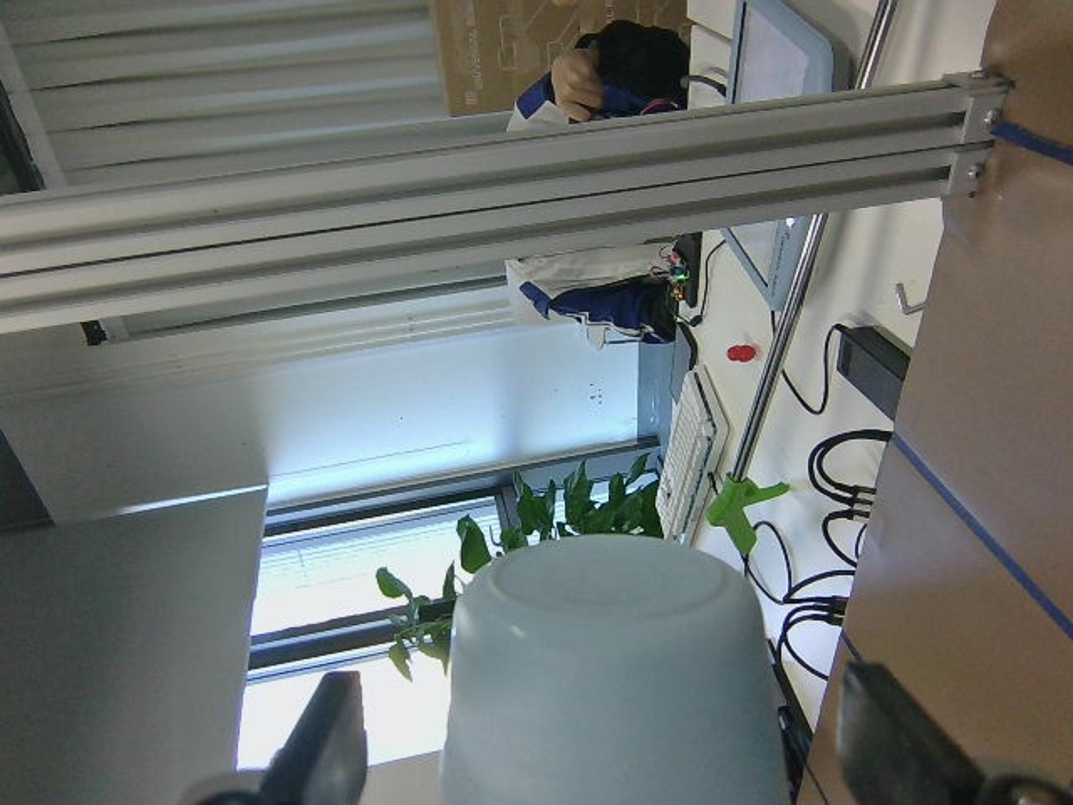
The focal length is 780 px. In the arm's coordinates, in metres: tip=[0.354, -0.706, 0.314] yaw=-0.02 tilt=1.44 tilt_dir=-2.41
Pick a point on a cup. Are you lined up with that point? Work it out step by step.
Cup: at (611, 671)
Where the gripper would land if lowered straight down: right of the image
Gap right in the image ≈ 0.015 m, after correcting for the viewing angle (in raw pixels, the point is left of the landing spot)
Gap up in the image ≈ 0.044 m
Image right, in the arm's axes = (cos(yaw), sin(yaw)) = (cos(-0.02), sin(-0.02)) = (1.000, -0.020)
Image up, in the arm's axes = (-sin(yaw), cos(yaw)) = (0.020, 1.000)
Move = gap right × image right + gap up × image up = 0.015 × (1.000, -0.020) + 0.044 × (0.020, 1.000) = (0.016, 0.044) m
Target = tip + move = (0.354, -0.706) + (0.016, 0.044) = (0.370, -0.662) m
Distance to move = √(0.016² + 0.044²) = 0.047 m
Lined up (within 0.02 m)? 0.047 ≥ 0.02, so no
